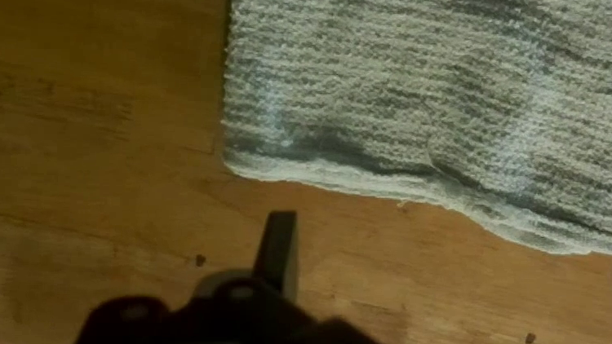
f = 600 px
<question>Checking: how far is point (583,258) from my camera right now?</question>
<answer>26.4 centimetres</answer>
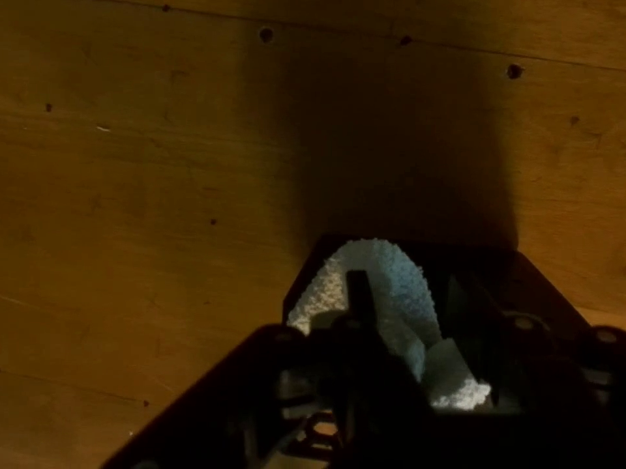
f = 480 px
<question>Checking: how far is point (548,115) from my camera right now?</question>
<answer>29.8 centimetres</answer>
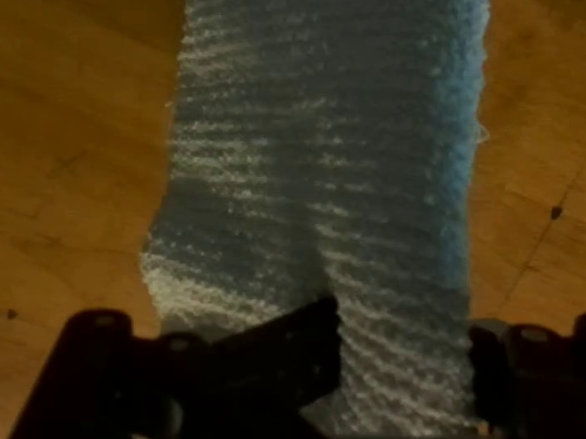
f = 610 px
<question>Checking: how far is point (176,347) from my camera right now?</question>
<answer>11.7 centimetres</answer>
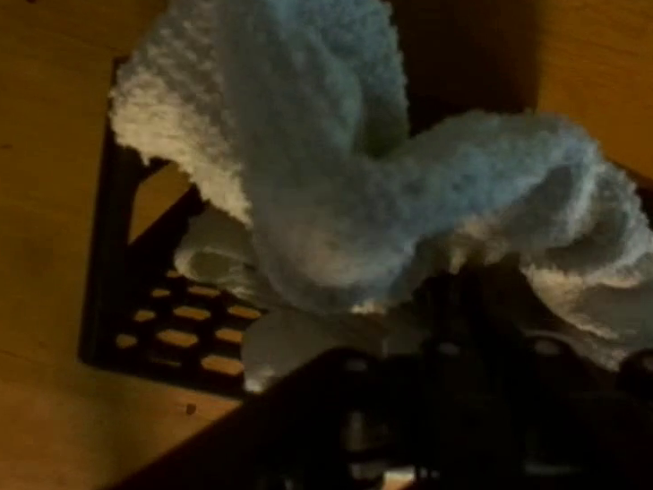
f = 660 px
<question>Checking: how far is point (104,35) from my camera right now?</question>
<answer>27.4 centimetres</answer>
